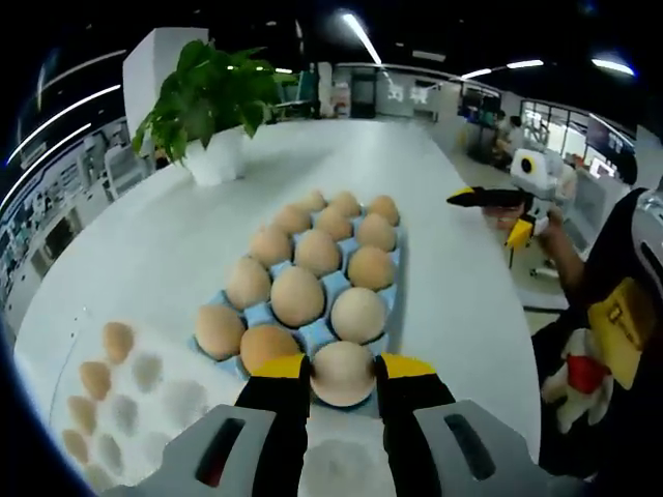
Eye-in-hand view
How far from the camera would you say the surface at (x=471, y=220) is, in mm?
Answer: Maybe 326 mm.
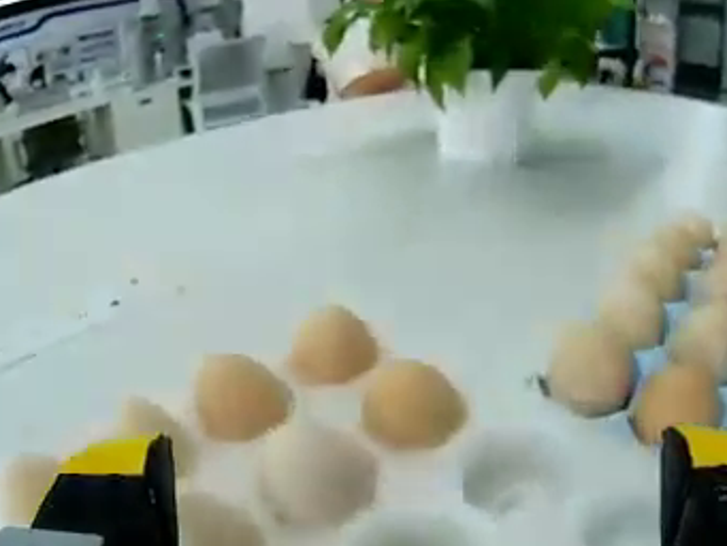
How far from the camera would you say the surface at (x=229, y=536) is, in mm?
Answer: Maybe 124 mm.
